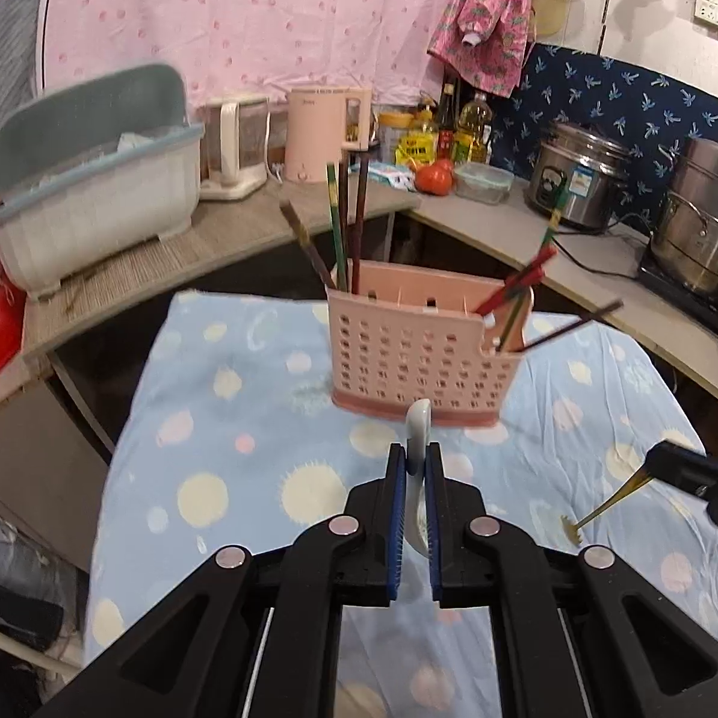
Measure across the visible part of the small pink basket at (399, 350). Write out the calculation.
Physical size: about 17.9 cm
Opposite edges: (329, 331), (521, 361)
Apparent size = sqrt((521 - 329)^2 + (361 - 331)^2) = 194 px
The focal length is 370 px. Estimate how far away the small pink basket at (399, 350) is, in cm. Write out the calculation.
Distance = focal length * physical size / apparent size = 370 * 17.9 / 194 = 34.1 cm
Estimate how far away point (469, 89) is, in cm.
100.8
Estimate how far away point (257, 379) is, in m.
0.397
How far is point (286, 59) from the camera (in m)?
0.641
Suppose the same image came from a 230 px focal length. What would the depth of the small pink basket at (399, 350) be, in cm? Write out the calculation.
Distance = focal length * physical size / apparent size = 230 * 17.9 / 194 = 21.2 cm
